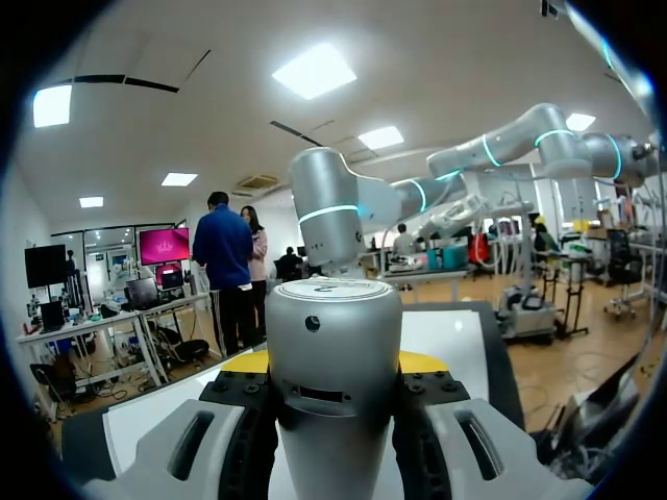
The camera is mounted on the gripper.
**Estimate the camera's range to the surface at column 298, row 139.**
283.4 cm.

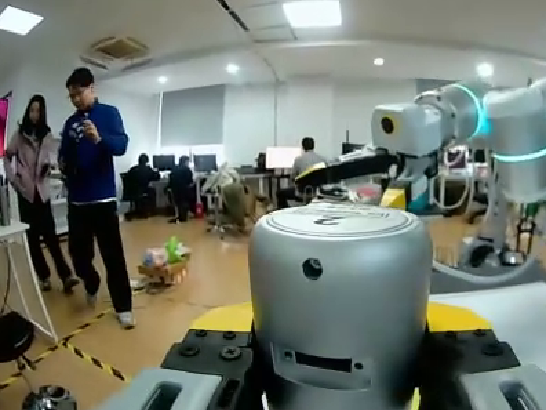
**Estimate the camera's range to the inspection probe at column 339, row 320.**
6.5 cm.

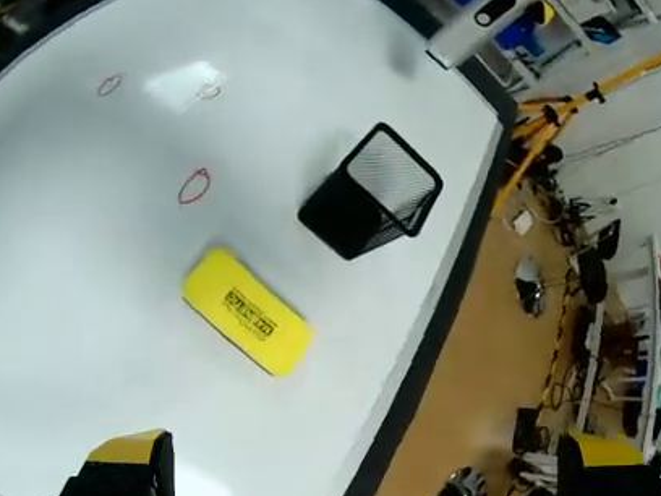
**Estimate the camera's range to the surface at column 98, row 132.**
25.8 cm.

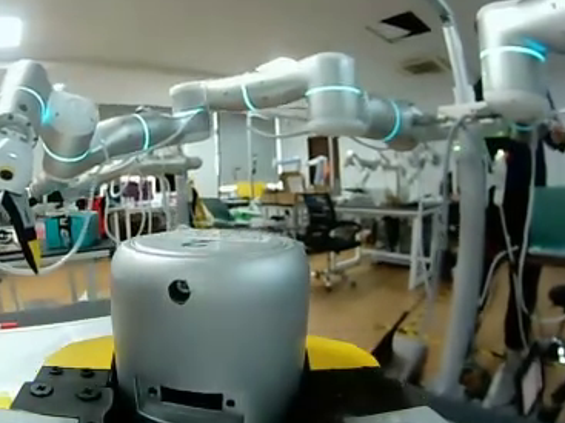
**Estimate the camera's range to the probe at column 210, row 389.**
6.5 cm.

